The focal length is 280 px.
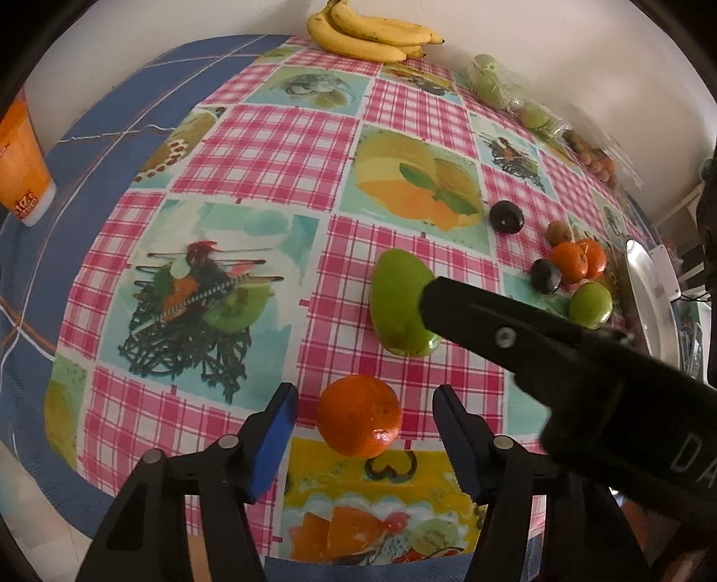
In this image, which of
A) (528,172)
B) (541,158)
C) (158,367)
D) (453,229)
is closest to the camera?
(158,367)

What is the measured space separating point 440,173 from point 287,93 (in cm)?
17.8

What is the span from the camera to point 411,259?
13.2 centimetres

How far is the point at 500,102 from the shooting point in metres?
0.28

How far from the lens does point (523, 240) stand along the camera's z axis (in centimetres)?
20.3

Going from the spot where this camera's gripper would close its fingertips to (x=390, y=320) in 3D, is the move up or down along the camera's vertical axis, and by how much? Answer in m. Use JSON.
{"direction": "up", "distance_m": 0.032}

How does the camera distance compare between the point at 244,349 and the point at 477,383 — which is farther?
the point at 477,383

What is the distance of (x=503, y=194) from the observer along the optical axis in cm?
21.8

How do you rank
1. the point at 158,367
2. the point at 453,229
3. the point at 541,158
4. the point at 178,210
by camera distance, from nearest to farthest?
the point at 158,367 → the point at 178,210 → the point at 453,229 → the point at 541,158

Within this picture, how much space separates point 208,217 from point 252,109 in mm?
138

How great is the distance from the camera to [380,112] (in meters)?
0.22

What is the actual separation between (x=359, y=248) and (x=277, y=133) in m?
0.13

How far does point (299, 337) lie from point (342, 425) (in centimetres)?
5.3

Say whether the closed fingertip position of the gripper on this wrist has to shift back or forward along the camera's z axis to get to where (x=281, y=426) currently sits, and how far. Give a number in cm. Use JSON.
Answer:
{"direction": "back", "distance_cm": 3.8}

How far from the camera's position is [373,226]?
0.553 feet

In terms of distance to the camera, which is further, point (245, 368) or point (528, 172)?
point (528, 172)

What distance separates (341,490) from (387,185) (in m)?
0.20

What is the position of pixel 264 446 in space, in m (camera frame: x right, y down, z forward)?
(-0.031, 0.041, 0.075)

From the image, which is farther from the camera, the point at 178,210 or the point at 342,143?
the point at 342,143

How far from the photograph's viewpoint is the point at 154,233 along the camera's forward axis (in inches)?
5.27

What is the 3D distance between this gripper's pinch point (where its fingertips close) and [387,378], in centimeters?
1.5

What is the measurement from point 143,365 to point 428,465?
0.16 metres

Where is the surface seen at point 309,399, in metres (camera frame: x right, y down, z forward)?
(-0.026, 0.041, 0.127)

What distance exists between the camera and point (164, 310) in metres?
0.12

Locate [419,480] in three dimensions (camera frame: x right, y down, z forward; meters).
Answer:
(0.029, 0.086, 0.123)

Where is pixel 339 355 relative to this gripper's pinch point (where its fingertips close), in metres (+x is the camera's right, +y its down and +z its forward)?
(-0.012, -0.014, 0.006)

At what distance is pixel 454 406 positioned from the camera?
9.4 cm
